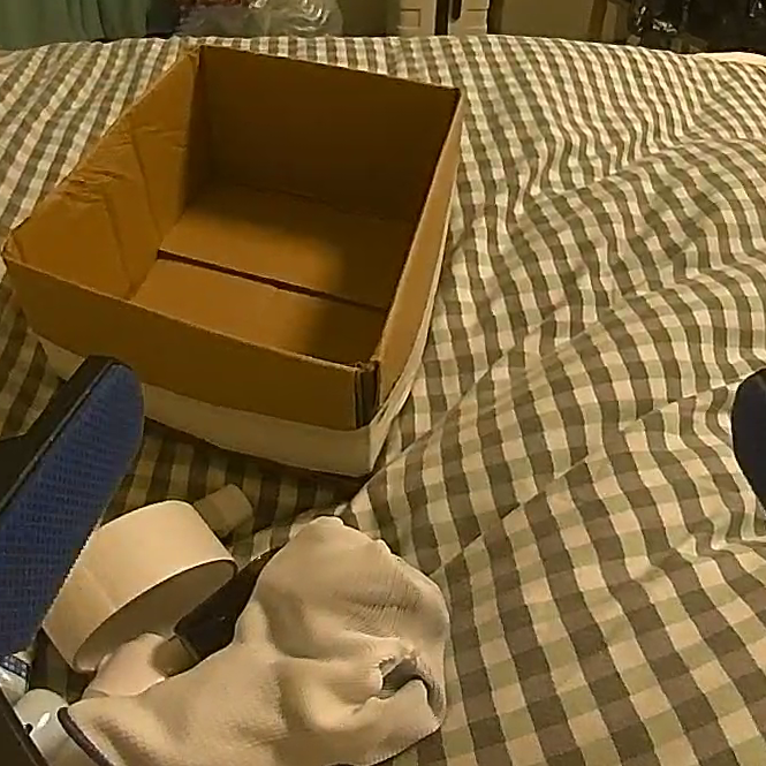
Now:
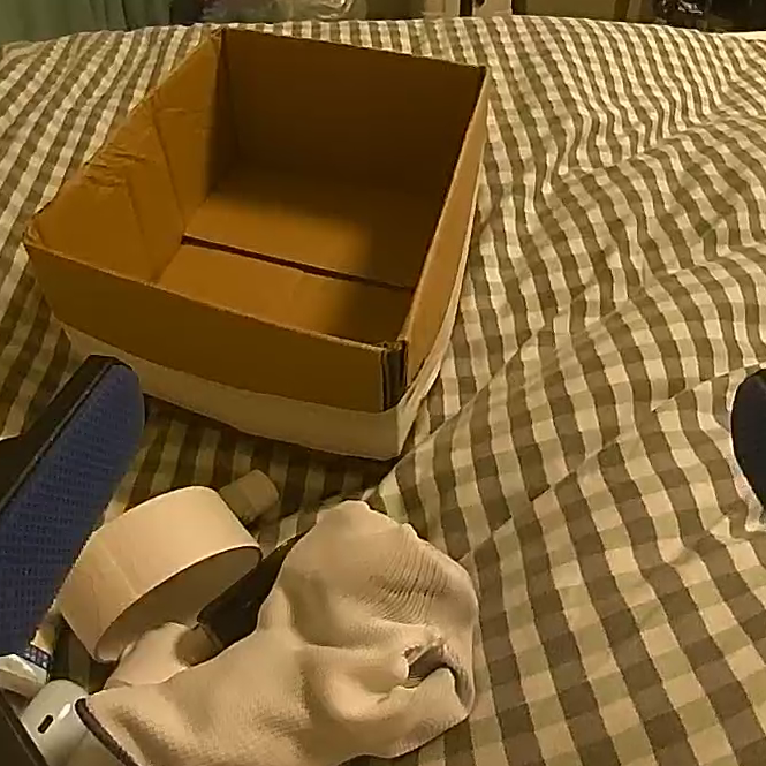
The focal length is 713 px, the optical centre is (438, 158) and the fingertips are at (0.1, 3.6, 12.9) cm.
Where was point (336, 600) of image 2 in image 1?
[310, 614]
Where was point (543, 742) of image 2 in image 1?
[513, 752]
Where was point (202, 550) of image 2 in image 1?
[177, 563]
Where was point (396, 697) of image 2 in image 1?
[370, 708]
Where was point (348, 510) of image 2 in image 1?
[321, 526]
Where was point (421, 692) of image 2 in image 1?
[393, 704]
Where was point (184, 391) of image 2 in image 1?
[160, 405]
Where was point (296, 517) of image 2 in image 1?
[270, 532]
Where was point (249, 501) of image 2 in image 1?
[223, 515]
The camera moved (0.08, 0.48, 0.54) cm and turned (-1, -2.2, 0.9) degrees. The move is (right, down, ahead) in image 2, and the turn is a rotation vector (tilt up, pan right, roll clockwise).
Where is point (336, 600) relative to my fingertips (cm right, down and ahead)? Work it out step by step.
Match in image 1: (310, 614)
Lens distortion: too large to triangulate
Estimated depth: about 17.8 cm
Right of the camera: about -3.0 cm
Down from the camera: about 12.9 cm
From the fingertips = (right, down, depth) - fingertips = (-3.0, 12.9, 17.8) - (0.1, 3.6, 12.9) = (-3.1, 9.3, 4.9) cm
Would closing now pinch that exact spot? no
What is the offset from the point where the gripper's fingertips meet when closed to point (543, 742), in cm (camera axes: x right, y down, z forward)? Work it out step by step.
Match in image 1: (513, 752)
Lens distortion: too large to triangulate
Estimated depth: about 14.3 cm
Right of the camera: about 2.8 cm
Down from the camera: about 15.8 cm
From the fingertips = (right, down, depth) - fingertips = (2.8, 15.8, 14.3) - (0.1, 3.6, 12.9) = (2.7, 12.2, 1.4) cm
Would closing now pinch that exact spot? no
